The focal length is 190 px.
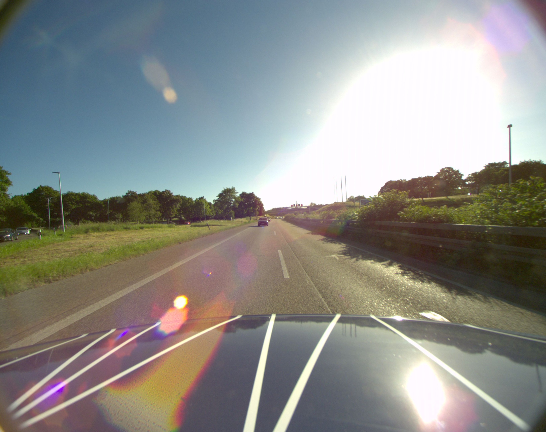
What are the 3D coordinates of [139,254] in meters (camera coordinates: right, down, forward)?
(-6.12, 1.67, 8.72)

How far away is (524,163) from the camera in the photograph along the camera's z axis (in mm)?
56555

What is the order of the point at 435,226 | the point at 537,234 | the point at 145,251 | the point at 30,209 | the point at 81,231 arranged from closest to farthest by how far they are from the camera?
the point at 537,234 < the point at 435,226 < the point at 145,251 < the point at 81,231 < the point at 30,209

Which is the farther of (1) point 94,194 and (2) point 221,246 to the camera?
(1) point 94,194

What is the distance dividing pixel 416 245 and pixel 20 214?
307 feet

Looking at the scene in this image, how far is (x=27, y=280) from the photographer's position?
4836 mm

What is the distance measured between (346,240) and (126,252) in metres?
12.3

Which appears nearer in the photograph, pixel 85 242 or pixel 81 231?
pixel 85 242

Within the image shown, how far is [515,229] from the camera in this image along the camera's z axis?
4.35 meters

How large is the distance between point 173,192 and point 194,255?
62825mm

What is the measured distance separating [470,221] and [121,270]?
11750 millimetres

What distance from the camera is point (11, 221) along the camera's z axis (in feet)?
172

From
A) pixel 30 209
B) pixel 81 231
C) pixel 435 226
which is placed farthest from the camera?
pixel 30 209

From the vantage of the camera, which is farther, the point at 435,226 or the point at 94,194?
the point at 94,194

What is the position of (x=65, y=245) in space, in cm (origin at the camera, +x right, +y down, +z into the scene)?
(-1416, 187, 1302)

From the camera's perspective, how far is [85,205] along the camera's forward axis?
63620 mm

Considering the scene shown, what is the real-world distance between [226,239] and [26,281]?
403 inches

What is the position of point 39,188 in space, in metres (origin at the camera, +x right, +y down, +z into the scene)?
(-83.75, -10.46, 68.30)

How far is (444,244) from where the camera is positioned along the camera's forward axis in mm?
5643

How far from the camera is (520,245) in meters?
4.19

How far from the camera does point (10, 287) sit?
455 cm

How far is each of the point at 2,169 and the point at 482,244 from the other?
52122 millimetres

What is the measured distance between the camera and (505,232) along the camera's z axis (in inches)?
175
